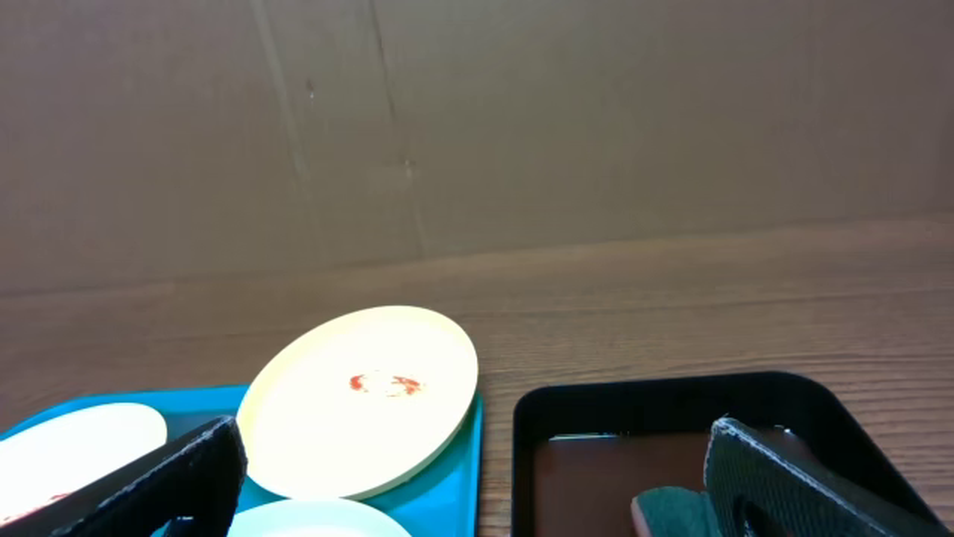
**Tell me the sideways offset of the plate near 355,403 relative to the end effector. Roughly is fine. Spell it out.**
nine centimetres to the left

**How much more forward travel do the fingers need to be level with the plate near 355,403? Roughly is fine. Spell it out.**
twenty-three centimetres

**tool tip to the tray near 433,504, distance please
Roughly is fine. Spell it out.**
twenty-three centimetres

